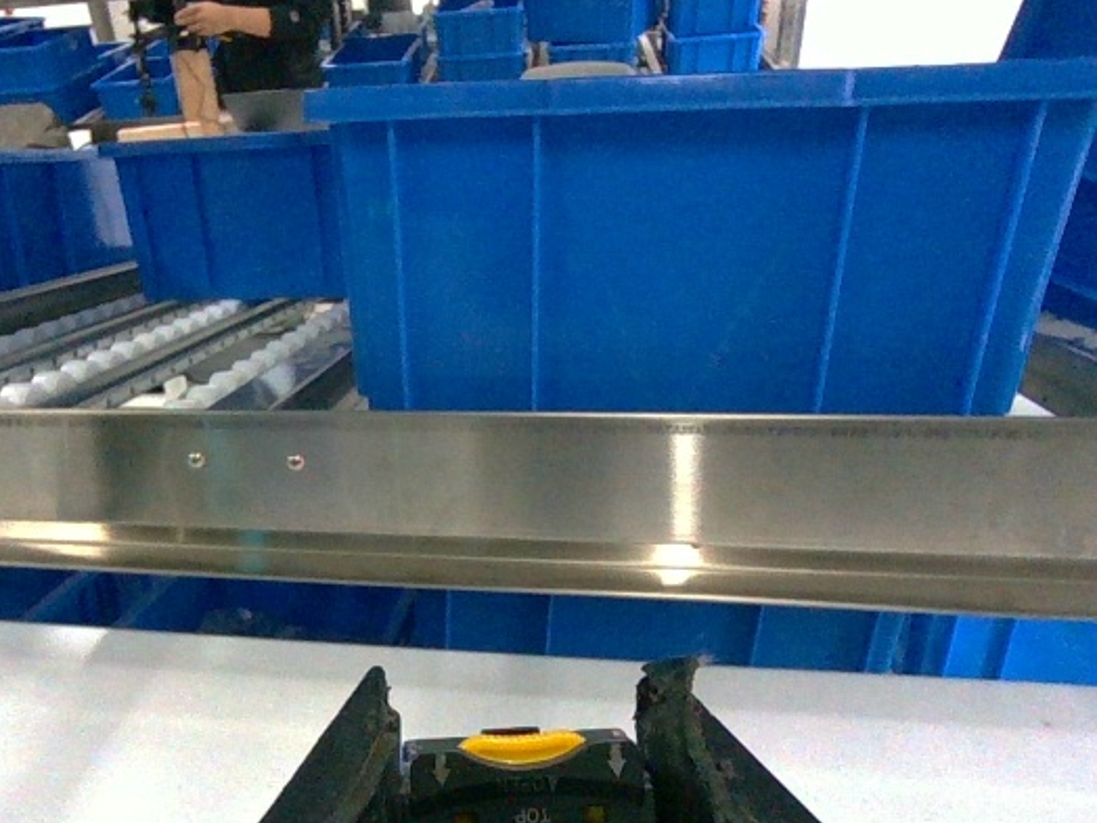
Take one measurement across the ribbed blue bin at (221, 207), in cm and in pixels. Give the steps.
Actual span ≈ 16.0 cm
Edges: (218, 138), (227, 295)
Span in pixels = √((227 − 218)² + (295 − 138)²) = 157 px
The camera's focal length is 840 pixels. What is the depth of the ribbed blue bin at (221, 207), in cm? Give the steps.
Depth = focal length × actual span ÷ span in pixels = 840 × 16.0 ÷ 157 = 85.6 cm
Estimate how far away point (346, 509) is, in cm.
43.9
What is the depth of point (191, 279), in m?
0.928
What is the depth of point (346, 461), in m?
0.424
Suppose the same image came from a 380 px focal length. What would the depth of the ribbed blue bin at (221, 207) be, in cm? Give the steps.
Depth = focal length × actual span ÷ span in pixels = 380 × 16.0 ÷ 157 = 38.7 cm
